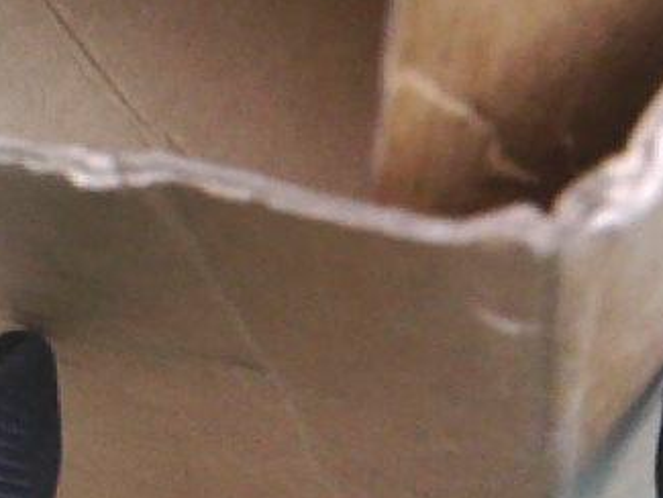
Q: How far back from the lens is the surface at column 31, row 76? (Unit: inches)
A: 12.0
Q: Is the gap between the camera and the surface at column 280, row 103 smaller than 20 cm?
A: no
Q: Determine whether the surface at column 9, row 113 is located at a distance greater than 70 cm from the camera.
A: no
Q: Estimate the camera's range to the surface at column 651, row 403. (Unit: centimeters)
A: 13.4
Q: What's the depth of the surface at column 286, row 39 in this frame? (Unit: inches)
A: 11.7
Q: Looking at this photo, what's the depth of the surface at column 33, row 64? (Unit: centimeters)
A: 30.7
